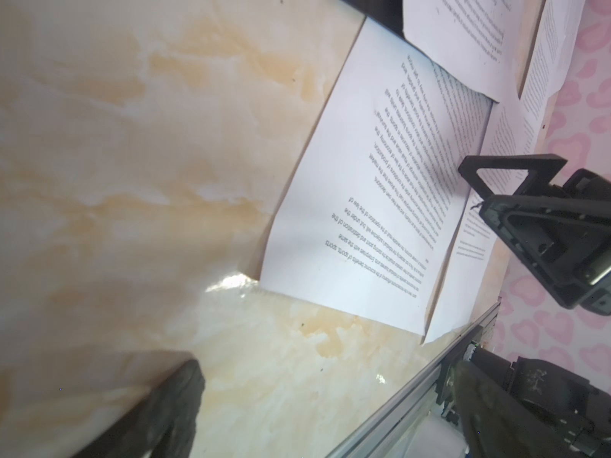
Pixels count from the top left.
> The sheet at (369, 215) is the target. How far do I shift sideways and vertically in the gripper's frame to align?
Right 2.8 cm, up 2.5 cm
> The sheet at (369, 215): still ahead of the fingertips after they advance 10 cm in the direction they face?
No
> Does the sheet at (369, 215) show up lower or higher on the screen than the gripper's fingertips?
Higher
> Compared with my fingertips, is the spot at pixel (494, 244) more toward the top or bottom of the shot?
Top
